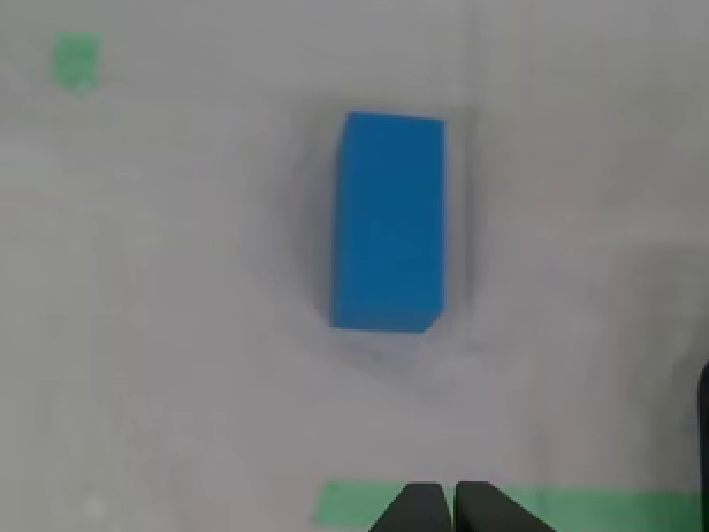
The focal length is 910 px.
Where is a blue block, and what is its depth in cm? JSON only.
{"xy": [390, 270], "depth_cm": 34.4}
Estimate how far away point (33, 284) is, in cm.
35.7
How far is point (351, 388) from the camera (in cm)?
36.3
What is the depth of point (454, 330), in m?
0.377
